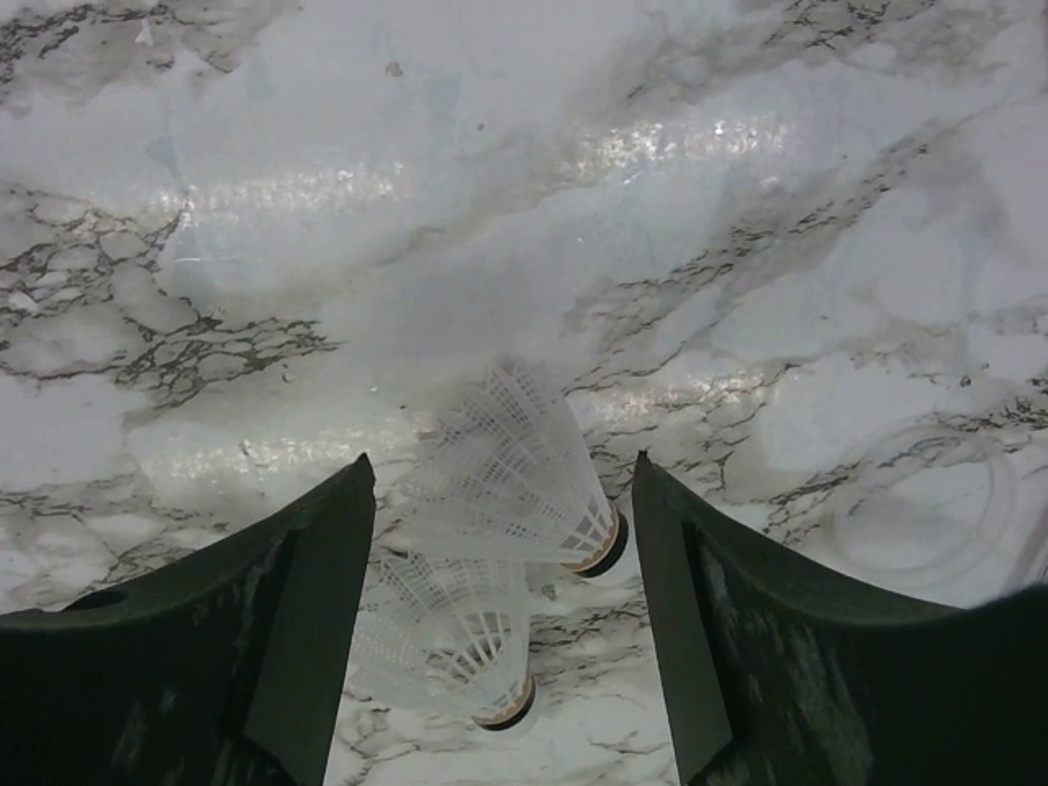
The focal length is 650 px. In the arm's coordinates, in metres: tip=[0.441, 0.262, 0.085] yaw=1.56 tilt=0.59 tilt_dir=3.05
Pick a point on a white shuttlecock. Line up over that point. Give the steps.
White shuttlecock: at (478, 483)
Where the gripper would land: (499, 400)
Gap right in the picture: about -0.008 m
Gap up in the picture: about -0.029 m
Picture right, in the arm's axes = (cos(yaw), sin(yaw)) = (cos(1.56), sin(1.56)) = (0.011, 1.000)
Picture up, in the arm's axes = (-sin(yaw), cos(yaw)) = (-1.000, 0.011)
Move = gap right * picture right + gap up * picture up = -0.008 * (0.011, 1.000) + (-0.029) * (-1.000, 0.011) = (0.029, -0.008) m
Target = tip + move = (0.441, 0.262) + (0.029, -0.008) = (0.470, 0.254) m
Distance to move = sqrt(0.029^2 + (-0.008)^2) = 0.030 m
Lined up to begin with (within 0.02 m)? 0.030 >= 0.02, so no
